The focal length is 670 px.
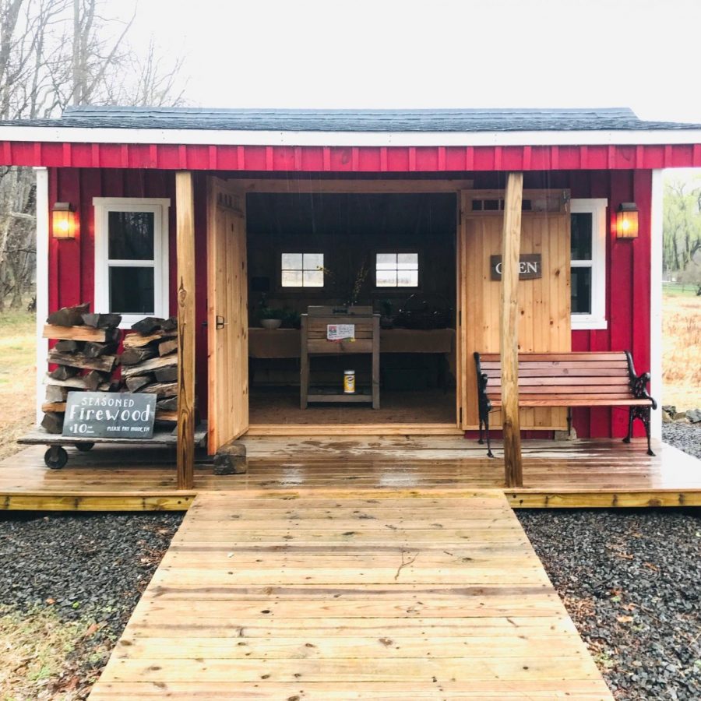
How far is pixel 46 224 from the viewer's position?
5.70m

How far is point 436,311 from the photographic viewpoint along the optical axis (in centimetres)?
904

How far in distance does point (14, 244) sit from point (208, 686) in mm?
20367

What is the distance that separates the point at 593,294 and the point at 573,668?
3.80 metres

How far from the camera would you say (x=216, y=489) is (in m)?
4.51

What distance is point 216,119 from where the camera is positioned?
5.84 meters

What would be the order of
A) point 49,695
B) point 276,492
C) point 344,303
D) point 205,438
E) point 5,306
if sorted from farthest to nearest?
point 5,306 > point 344,303 > point 205,438 > point 276,492 > point 49,695

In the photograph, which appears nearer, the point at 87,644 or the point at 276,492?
the point at 87,644

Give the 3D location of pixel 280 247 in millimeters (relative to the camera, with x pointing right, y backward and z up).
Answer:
(-1054, -10195, 1561)

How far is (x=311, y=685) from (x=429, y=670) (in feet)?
1.55

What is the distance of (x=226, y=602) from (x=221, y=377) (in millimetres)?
2308

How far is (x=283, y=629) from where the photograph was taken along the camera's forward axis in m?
2.95

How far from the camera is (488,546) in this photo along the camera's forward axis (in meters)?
3.66

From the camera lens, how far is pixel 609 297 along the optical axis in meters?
5.84

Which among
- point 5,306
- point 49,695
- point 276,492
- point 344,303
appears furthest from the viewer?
point 5,306

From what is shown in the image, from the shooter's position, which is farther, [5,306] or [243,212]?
[5,306]

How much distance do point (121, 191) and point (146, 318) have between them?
132cm

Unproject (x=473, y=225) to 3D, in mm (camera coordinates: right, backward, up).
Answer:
(1047, -5719, 1060)

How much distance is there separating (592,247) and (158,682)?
4.79 m

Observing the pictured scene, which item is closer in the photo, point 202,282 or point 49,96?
point 202,282

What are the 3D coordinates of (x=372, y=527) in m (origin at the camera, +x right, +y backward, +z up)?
(0.13, -3.90, -1.03)

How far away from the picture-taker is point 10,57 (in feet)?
61.9

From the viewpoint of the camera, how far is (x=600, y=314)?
5820 millimetres
